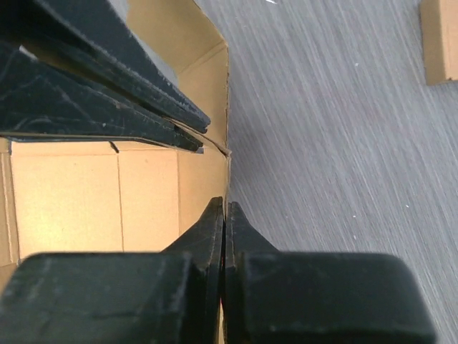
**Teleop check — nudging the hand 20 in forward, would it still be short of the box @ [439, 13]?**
No.

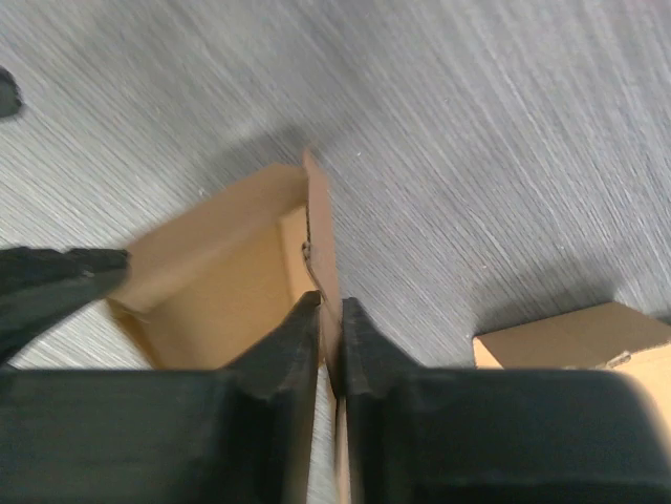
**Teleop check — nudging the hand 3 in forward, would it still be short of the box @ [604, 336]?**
No.

